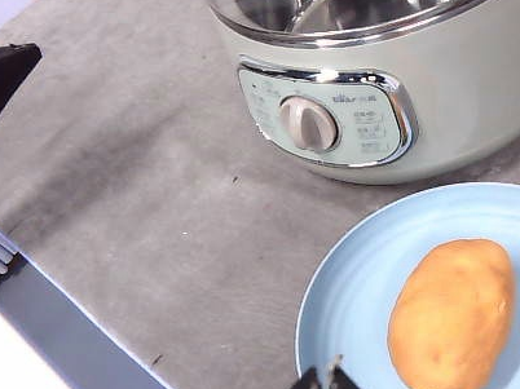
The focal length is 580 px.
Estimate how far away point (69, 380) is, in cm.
42.4
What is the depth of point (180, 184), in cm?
49.3
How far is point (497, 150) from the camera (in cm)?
41.6
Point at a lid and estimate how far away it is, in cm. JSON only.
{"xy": [316, 3], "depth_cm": 46.4}
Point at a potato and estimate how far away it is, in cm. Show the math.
Pixel: (450, 319)
Opposite edges: (399, 294), (504, 341)
Apparent size = sqrt((504 - 399)**2 + (341 - 294)**2) = 115 px
Actual size ~ 5.9 cm
Distance from the camera = focal length * actual size / apparent size = 580 * 5.9 / 115 = 29.8 cm
